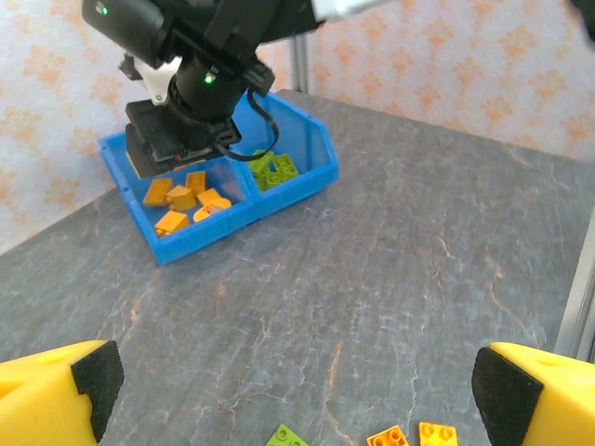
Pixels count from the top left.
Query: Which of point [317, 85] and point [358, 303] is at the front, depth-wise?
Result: Comparing how far point [317, 85] and point [358, 303] are from the camera, the nearer is point [358, 303].
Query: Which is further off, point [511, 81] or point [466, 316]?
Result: Ranking point [511, 81] and point [466, 316] by depth, the farther comes out as point [511, 81].
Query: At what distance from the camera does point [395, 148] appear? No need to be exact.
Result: The distance from the camera to point [395, 148] is 28 inches.
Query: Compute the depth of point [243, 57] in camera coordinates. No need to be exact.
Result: Point [243, 57] lies at roughly 10 inches from the camera.
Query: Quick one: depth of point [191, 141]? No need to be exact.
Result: By my estimate, point [191, 141] is 14 inches from the camera.
